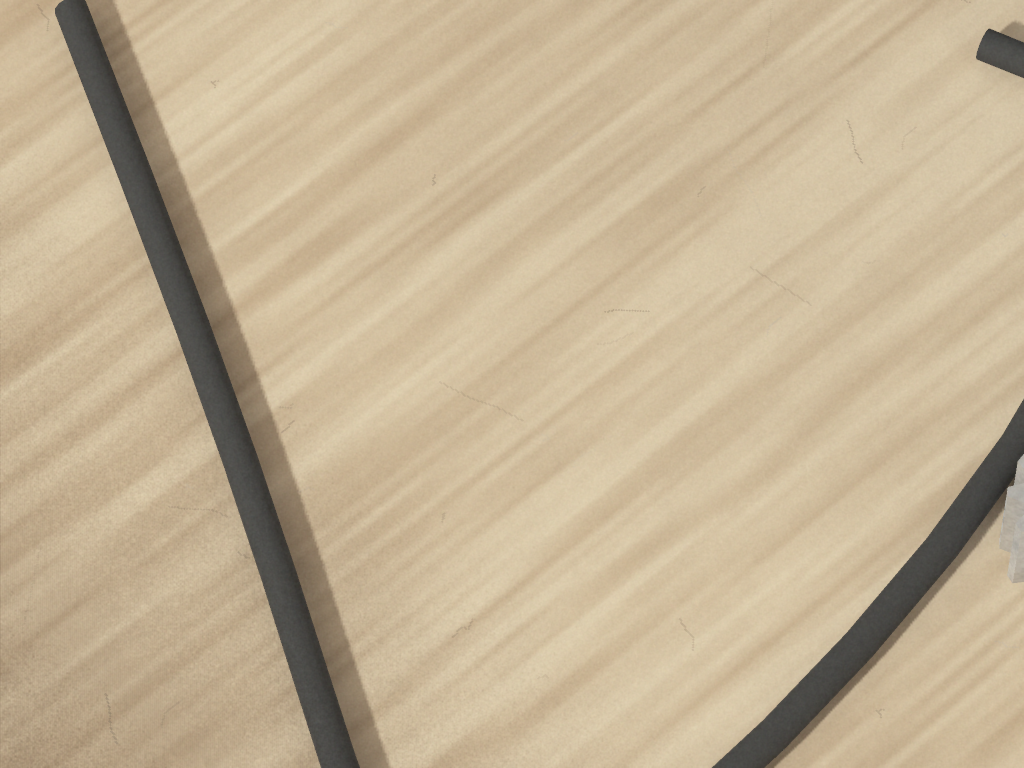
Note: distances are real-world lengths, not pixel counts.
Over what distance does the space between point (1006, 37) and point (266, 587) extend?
7.38 inches

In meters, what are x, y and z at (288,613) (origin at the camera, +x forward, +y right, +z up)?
(0.852, -0.041, -0.042)

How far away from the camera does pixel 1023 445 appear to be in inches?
34.23

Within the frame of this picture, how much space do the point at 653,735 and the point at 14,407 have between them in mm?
139

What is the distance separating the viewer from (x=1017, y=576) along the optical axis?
0.86 m

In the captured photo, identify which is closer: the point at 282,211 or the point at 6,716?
the point at 6,716

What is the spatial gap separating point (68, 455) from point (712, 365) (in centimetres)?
12.3

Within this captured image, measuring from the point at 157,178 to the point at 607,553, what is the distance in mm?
121

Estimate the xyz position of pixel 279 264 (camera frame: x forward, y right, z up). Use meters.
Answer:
(0.899, -0.045, 0.023)

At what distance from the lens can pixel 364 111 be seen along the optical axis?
918 mm

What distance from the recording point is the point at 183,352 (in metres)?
0.89

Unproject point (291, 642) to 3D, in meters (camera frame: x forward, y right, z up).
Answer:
(0.850, -0.040, -0.047)

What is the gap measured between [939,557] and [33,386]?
0.17 meters

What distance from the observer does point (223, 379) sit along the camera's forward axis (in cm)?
87.9

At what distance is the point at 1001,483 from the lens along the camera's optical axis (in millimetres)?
866

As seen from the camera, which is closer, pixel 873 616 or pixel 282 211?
pixel 873 616

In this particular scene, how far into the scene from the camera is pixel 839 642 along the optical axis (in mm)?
849

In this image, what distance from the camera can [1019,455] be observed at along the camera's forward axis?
86.9 centimetres

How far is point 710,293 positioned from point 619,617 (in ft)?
0.24

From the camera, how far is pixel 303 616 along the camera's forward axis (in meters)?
0.85
